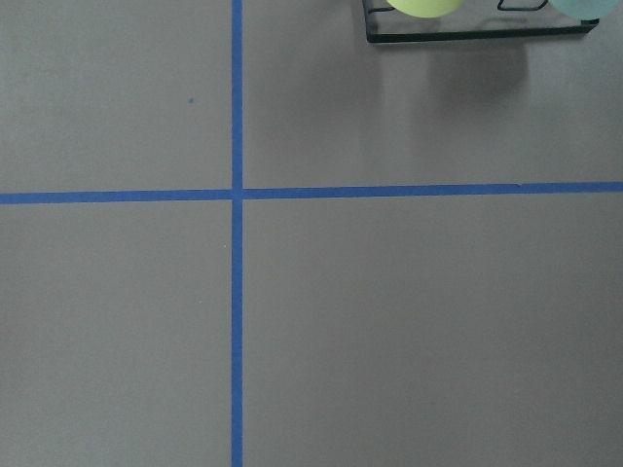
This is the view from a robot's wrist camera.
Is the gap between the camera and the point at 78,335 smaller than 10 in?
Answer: no
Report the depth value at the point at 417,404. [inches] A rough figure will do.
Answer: around 16 in
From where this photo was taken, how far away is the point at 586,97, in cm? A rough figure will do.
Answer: around 44 cm
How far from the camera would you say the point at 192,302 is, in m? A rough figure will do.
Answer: around 0.42 m
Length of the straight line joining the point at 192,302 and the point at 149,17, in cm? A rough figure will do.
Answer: around 28 cm
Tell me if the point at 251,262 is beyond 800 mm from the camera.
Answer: no
